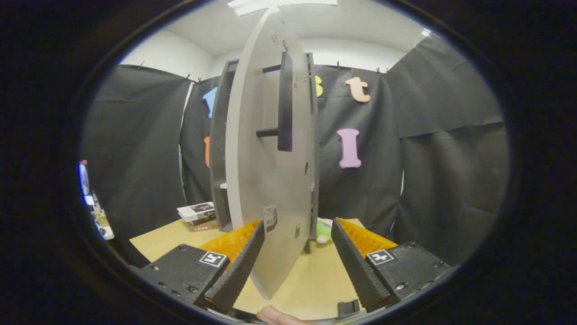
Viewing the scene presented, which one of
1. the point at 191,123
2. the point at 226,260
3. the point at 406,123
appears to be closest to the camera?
the point at 226,260

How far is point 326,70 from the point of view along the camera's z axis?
98.8 centimetres

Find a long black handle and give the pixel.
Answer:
[285, 101]

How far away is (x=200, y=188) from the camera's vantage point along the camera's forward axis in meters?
1.00

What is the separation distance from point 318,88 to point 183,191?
1487 mm

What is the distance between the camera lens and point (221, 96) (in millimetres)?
490

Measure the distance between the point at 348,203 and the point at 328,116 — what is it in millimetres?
746

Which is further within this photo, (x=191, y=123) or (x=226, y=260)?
(x=191, y=123)

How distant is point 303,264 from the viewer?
1.498ft

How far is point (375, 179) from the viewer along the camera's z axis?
99.1cm

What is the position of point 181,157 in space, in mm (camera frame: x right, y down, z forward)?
(-961, -106, 1017)

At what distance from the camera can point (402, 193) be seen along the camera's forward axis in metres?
0.88

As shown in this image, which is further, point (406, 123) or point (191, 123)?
point (191, 123)

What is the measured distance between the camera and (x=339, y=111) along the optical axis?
976 millimetres

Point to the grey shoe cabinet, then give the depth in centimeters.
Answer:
(219, 149), 52.7 centimeters

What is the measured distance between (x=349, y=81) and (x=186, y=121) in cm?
145.3

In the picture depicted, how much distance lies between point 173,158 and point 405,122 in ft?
6.04

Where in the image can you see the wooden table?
[311, 280]

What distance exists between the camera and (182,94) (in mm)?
905

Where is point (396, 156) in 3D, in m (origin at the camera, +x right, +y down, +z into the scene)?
(0.789, -0.104, 0.916)
